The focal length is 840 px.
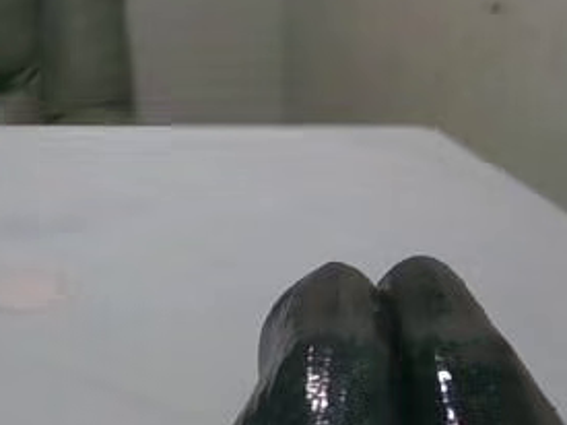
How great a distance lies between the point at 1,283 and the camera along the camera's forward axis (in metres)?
0.463

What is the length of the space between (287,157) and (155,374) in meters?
0.484

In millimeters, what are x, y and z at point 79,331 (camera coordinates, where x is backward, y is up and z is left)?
(-414, -58, 100)

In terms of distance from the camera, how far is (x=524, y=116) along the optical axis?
3.109 ft

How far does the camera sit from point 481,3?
3.392 ft

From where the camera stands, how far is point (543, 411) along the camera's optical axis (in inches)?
2.71

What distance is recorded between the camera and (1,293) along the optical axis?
1.475ft

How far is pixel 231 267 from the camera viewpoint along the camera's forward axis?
0.494 meters

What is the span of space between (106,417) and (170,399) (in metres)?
0.029

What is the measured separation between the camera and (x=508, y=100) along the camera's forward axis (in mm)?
981

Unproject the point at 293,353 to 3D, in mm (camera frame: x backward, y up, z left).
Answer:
(-71, -12, -1)

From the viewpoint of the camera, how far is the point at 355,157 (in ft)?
2.702

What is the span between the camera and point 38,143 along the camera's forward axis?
0.883m

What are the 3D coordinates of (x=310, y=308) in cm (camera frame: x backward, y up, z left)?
(-8.0, -0.9, -0.3)
